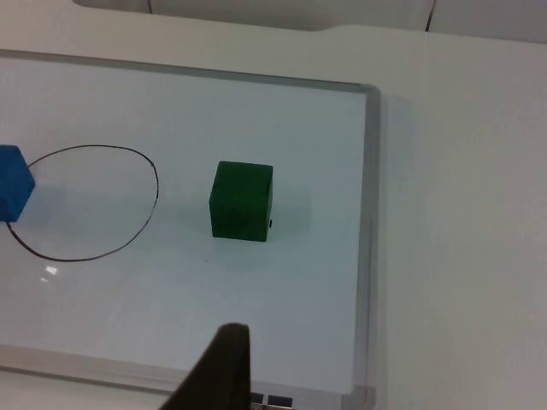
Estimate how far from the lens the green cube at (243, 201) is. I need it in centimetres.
43.1 cm

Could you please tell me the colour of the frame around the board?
Grey

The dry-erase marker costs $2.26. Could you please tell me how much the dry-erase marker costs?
$2.26

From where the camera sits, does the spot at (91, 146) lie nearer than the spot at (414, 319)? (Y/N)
N

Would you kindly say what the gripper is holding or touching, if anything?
The gripper does not appear to be holding anything.

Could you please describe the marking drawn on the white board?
It is a thin, dark, curved line that forms a rounded loop.

